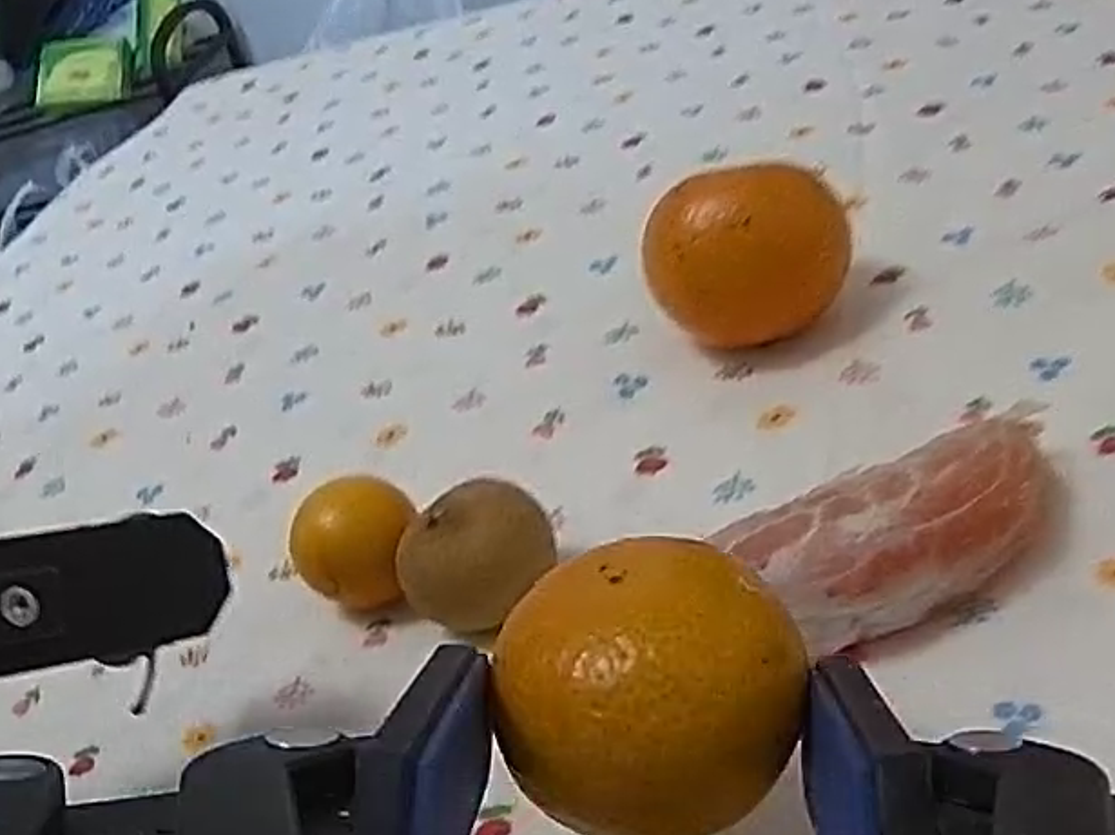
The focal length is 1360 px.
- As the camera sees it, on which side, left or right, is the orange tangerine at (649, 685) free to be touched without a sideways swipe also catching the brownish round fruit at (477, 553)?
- Right.
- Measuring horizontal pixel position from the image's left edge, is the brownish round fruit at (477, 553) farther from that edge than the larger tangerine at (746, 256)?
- No.
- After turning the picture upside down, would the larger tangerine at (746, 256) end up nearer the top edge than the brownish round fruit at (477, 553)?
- No.
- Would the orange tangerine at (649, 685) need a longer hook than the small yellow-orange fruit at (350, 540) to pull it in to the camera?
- No.
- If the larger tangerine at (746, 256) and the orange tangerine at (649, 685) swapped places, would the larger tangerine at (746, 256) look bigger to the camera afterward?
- Yes.
